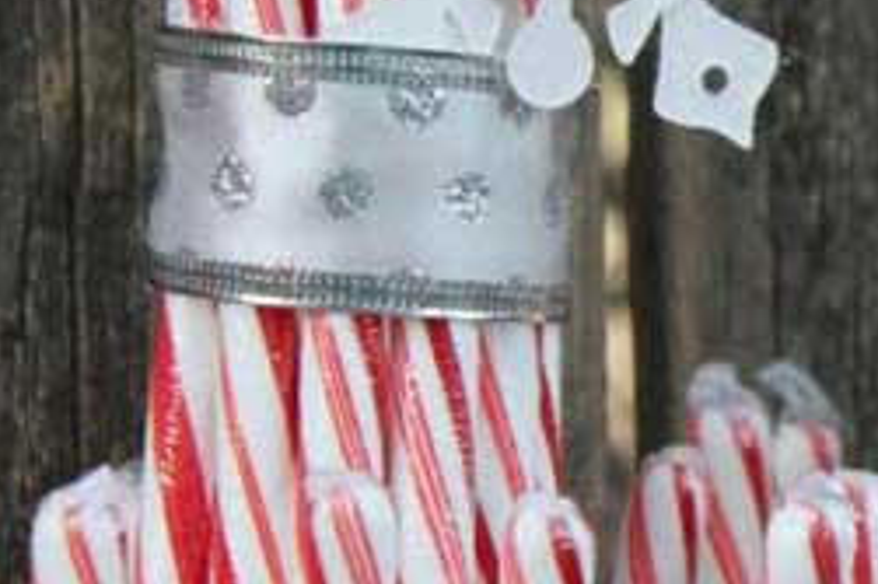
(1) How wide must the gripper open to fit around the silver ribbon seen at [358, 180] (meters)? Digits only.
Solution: 0.027
